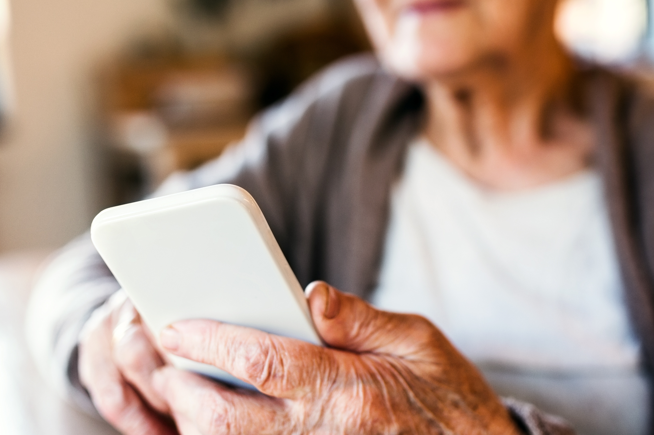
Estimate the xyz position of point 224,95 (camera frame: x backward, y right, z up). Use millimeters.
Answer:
(-2991, -410, 491)

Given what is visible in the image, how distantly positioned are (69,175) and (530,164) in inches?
105

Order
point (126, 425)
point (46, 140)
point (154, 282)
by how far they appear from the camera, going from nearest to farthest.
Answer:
point (154, 282) → point (126, 425) → point (46, 140)

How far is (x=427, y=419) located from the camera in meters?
0.47

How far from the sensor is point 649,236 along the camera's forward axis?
2.37 ft

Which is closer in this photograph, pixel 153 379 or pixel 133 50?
pixel 153 379

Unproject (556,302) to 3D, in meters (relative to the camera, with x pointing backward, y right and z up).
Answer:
(-0.77, 0.24, -0.09)

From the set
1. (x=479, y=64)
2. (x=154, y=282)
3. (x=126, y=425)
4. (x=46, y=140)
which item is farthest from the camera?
(x=46, y=140)

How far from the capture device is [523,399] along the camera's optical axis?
0.70m

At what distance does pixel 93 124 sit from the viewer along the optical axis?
3.21 m

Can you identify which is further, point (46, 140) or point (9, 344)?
point (46, 140)

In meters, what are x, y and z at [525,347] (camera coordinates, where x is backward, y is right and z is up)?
(-0.74, 0.20, -0.13)

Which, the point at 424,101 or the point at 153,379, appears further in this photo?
the point at 424,101

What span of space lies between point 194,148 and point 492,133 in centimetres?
197

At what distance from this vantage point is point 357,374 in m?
0.45

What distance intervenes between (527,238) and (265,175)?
1.03 feet

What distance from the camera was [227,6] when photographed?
3.42 meters

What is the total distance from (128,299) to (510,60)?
49 cm

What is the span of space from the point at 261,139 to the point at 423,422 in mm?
550

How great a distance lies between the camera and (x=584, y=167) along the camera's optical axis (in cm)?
84

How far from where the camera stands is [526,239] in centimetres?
80

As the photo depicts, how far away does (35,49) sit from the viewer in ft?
9.95

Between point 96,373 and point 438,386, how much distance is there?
270 millimetres
